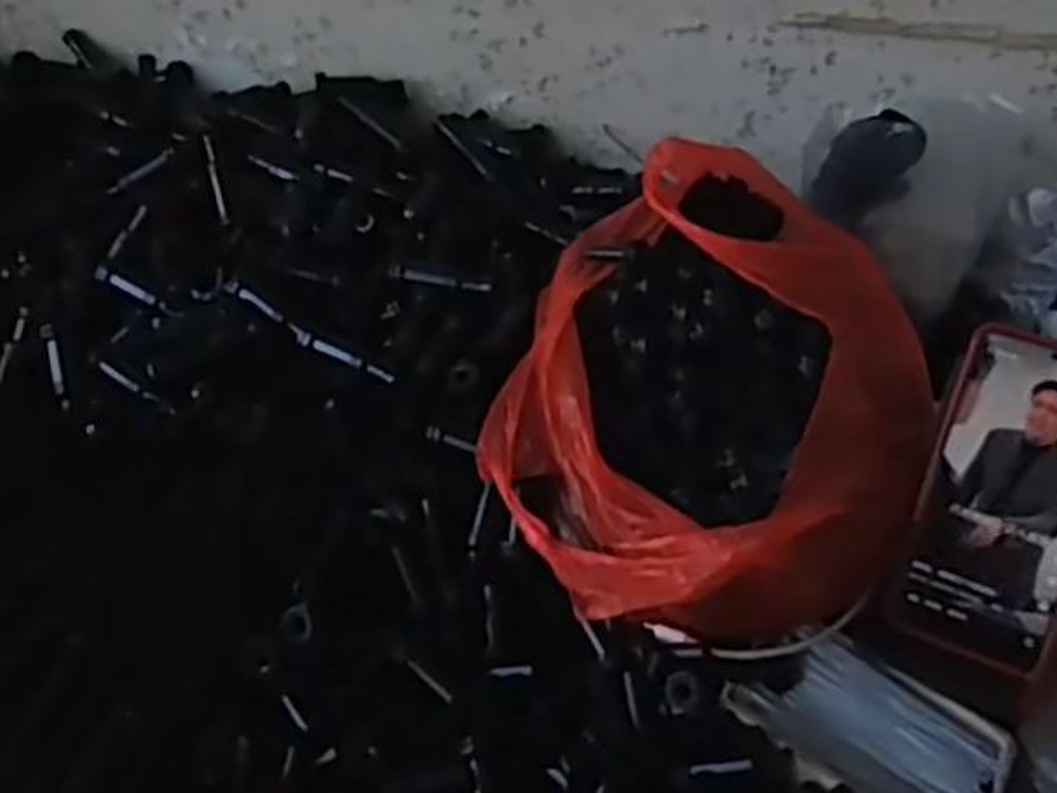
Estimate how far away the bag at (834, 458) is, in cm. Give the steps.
Opposite edges: (705, 142), (705, 639)
Real span ≈ 28.1 cm
Apparent span = 639 - 142 = 497 px
Focal length ≈ 1090 px
Distance from the camera = focal length * real span / apparent span = 1090 * 28.1 / 497 = 61.6 cm
